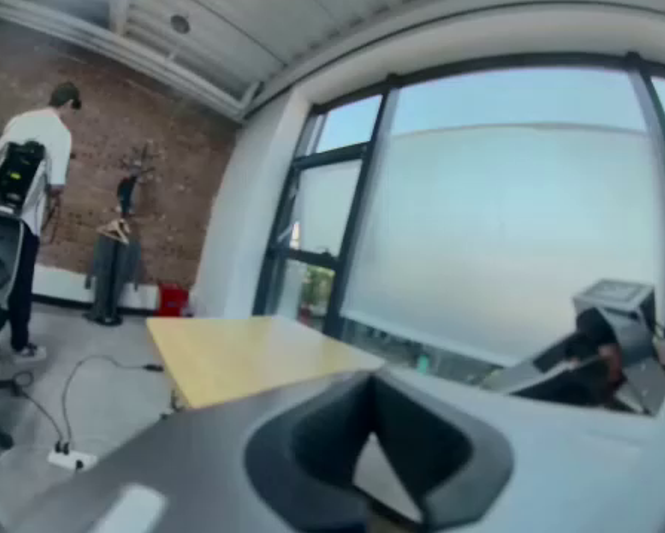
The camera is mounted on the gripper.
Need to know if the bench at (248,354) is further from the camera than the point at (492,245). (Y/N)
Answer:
N.
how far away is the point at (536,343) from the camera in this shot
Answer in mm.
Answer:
722 mm.
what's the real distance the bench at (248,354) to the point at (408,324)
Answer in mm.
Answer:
843 mm.
